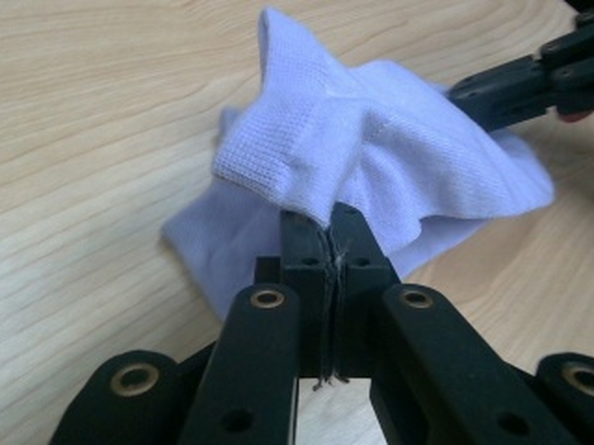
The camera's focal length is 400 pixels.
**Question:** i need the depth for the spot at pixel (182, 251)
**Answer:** Along the camera's viewing axis, the spot at pixel (182, 251) is 12.9 centimetres out.

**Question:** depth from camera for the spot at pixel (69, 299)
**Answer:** From where the picture was taken, the spot at pixel (69, 299) is about 11.3 centimetres away.

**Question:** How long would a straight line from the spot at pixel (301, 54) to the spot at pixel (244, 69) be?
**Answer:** The Euclidean distance from the spot at pixel (301, 54) to the spot at pixel (244, 69) measures 6.3 centimetres.

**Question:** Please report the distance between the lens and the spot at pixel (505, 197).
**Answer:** Looking through the camera, the spot at pixel (505, 197) is about 13.5 centimetres away.

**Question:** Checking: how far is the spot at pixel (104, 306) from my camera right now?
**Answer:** Relative to the camera, the spot at pixel (104, 306) sits at a depth of 11.5 centimetres.

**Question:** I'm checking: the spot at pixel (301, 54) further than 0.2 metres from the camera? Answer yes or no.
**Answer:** No

